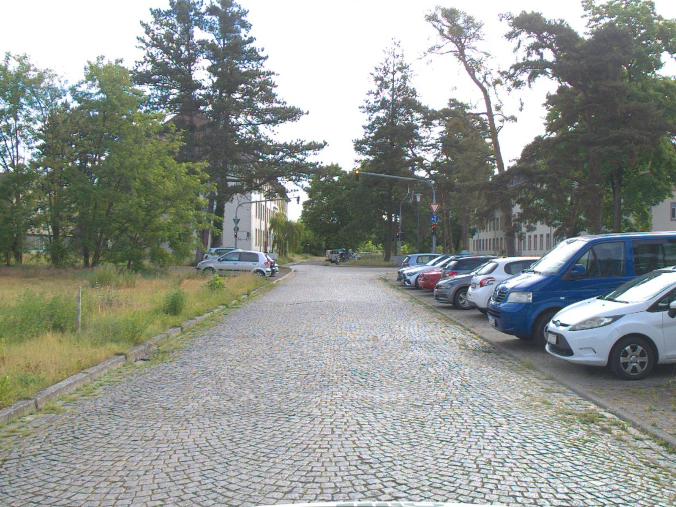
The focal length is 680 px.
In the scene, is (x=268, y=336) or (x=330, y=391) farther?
(x=268, y=336)

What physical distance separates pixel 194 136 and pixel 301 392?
1732 inches

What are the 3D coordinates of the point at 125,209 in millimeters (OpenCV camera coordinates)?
(-9558, -1900, 30959)

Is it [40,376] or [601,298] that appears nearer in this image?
[40,376]

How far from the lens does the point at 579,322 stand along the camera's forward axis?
9384 millimetres

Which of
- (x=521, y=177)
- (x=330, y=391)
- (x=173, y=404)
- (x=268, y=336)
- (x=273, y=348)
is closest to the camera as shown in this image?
(x=173, y=404)

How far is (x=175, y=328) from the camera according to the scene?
13578 mm

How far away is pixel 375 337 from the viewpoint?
40.9ft

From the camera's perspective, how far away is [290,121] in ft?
187

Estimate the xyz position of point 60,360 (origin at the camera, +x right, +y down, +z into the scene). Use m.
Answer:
(-3.65, 1.33, 9.07)

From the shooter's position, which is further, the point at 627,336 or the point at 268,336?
the point at 268,336

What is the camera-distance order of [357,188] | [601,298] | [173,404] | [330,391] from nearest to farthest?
[173,404] < [330,391] < [601,298] < [357,188]

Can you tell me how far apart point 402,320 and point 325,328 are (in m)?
2.47

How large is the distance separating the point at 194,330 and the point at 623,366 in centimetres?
851

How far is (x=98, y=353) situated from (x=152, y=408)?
119 inches

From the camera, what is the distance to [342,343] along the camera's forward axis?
38.1ft

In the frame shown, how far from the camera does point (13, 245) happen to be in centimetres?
3332

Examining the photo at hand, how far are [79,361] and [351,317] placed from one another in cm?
764

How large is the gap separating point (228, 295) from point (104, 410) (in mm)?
14252

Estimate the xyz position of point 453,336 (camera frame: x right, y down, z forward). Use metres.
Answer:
(2.23, 1.53, 13.10)

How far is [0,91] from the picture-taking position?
30.7 meters

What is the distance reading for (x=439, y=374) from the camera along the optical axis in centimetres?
894

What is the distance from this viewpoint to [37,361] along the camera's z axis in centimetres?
905
